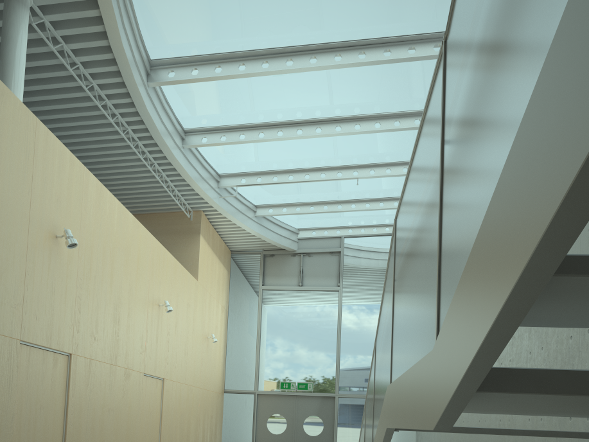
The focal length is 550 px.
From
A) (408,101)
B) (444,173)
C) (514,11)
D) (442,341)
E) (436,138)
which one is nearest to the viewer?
(514,11)

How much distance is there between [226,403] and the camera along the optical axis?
504 inches

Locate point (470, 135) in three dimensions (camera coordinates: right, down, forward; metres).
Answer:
(0.43, -0.20, 1.46)

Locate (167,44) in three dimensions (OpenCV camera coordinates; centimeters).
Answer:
(-153, -203, 748)

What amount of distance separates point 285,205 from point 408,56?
5.50 metres

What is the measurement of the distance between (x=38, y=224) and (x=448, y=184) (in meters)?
4.56

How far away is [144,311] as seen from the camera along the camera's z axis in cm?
783

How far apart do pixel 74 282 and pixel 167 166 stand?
12.8ft

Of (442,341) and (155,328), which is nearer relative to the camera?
(442,341)

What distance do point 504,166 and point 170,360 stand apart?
28.0 ft

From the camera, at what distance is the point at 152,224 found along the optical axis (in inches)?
447

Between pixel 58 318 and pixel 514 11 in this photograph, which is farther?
pixel 58 318

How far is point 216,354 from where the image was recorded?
1216cm

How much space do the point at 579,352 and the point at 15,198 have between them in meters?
4.85

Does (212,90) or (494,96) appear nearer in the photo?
(494,96)

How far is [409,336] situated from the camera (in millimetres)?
2365

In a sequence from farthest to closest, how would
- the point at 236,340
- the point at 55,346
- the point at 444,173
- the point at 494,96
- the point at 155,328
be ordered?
1. the point at 236,340
2. the point at 155,328
3. the point at 55,346
4. the point at 444,173
5. the point at 494,96

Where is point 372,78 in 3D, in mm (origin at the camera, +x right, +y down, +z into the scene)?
(1054, -1832, 8338)

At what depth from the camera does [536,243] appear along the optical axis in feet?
2.71

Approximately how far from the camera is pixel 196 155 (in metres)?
9.98

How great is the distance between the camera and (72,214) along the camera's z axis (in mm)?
5962

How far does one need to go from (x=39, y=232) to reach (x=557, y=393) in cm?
498

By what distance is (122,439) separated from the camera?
6.69 meters
